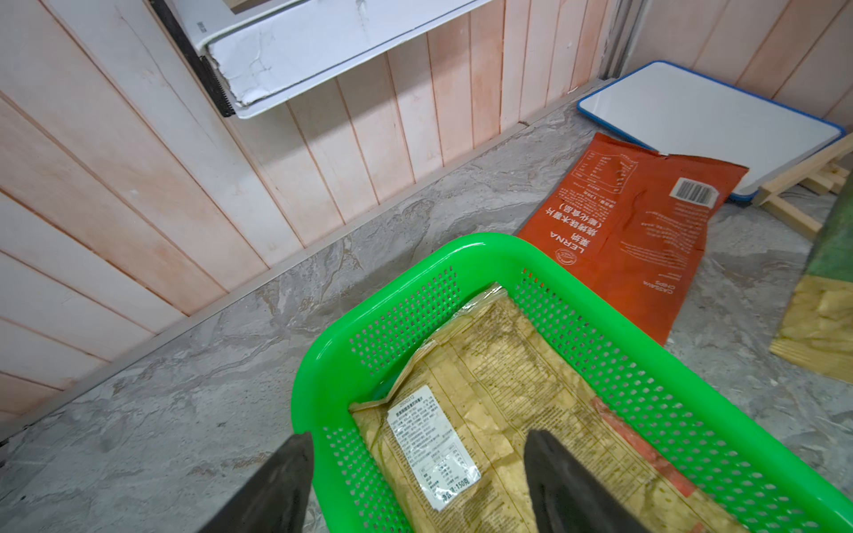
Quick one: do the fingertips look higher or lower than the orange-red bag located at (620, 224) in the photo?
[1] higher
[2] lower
2
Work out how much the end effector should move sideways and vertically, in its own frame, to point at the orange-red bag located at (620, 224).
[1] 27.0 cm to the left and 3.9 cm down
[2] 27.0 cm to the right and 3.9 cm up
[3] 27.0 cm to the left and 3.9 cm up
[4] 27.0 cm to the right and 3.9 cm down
4
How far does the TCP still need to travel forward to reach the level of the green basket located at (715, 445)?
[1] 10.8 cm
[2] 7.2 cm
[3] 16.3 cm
2
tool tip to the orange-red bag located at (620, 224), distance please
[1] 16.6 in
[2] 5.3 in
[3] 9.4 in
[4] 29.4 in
1
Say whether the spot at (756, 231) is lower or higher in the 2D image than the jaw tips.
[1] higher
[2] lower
1
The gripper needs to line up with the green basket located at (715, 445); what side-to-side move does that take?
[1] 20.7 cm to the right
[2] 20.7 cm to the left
1
